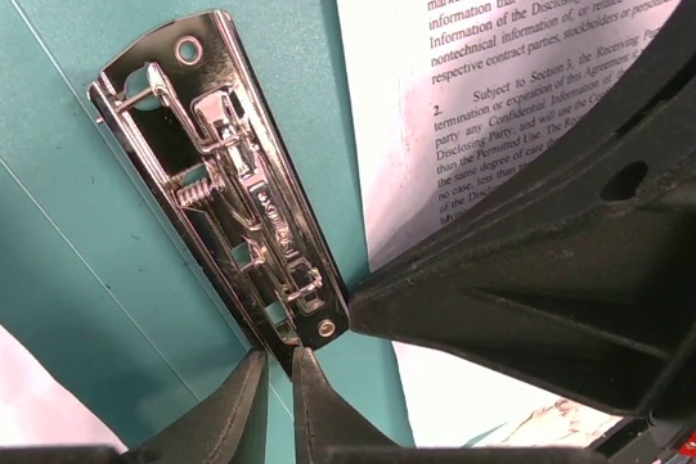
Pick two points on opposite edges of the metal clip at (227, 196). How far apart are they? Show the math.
True size ≈ 3.3 cm
Edge pixels: (172, 221), (292, 169)
Size in the image = √((292 − 172)² + (221 − 169)²) = 131 px
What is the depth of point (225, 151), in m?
0.12
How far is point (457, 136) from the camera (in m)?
0.14
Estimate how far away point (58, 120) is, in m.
0.11
